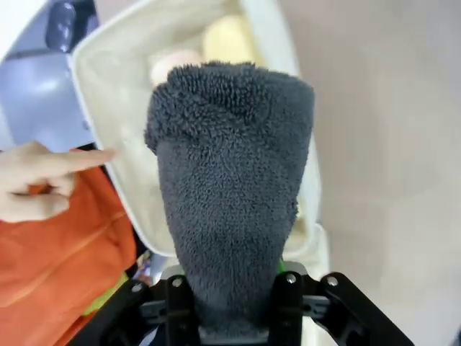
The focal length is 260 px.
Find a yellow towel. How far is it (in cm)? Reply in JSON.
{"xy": [226, 40], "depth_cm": 23.7}
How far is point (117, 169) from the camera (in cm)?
30.0
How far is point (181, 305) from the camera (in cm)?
8.8
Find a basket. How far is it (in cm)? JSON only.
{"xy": [136, 194], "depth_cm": 33.4}
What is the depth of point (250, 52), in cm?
23.4
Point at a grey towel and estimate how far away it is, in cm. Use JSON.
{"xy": [231, 188], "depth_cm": 8.7}
